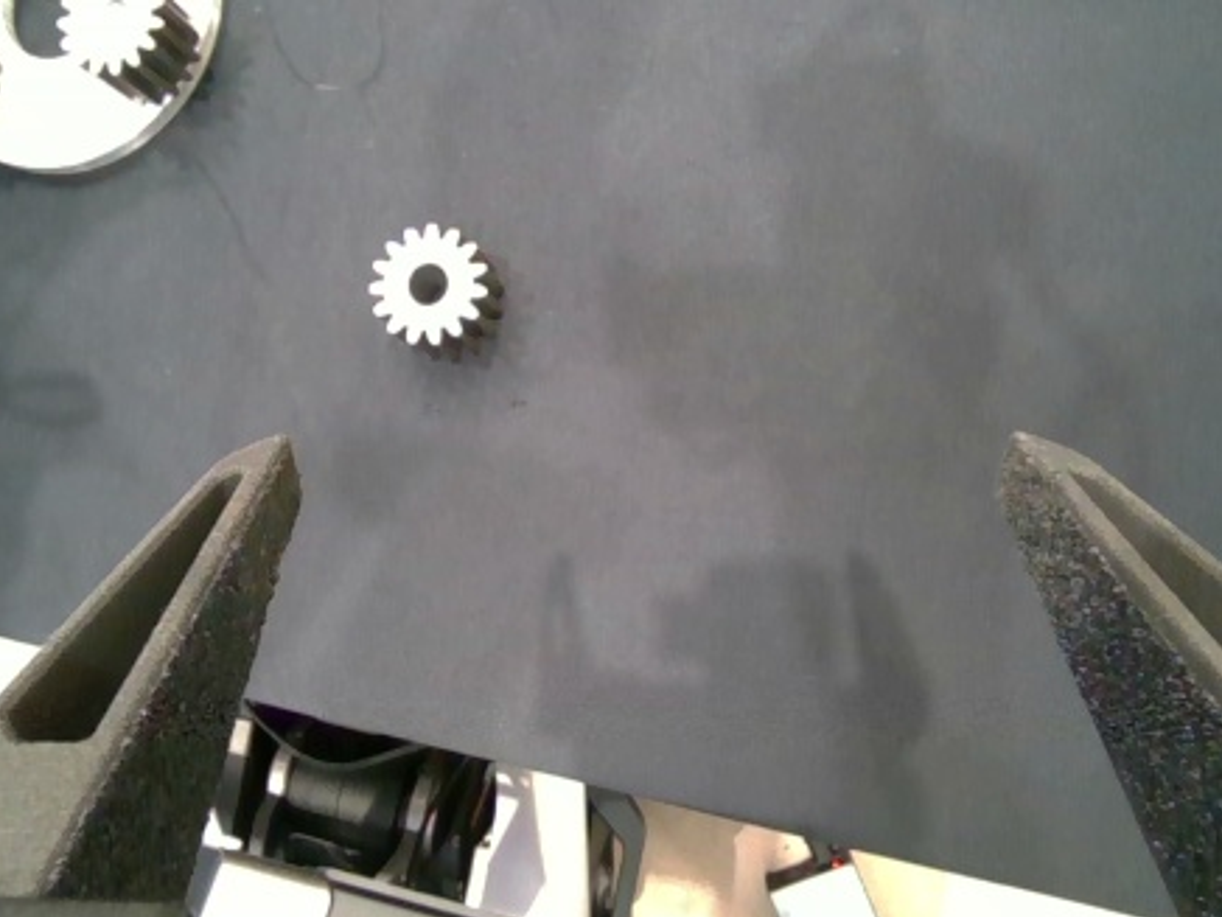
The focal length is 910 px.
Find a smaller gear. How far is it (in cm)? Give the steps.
Location: (435, 284)
Edge pixels: (385, 257), (492, 323)
Size in the image = sqrt((492 - 385)^2 + (323 - 257)^2) = 126 px
Physical size: about 4.3 cm
Depth = focal length * physical size / size in the image = 910 * 4.3 / 126 = 31.1 cm
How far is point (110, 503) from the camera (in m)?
0.359
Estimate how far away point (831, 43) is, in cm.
31.4
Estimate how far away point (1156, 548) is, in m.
0.102
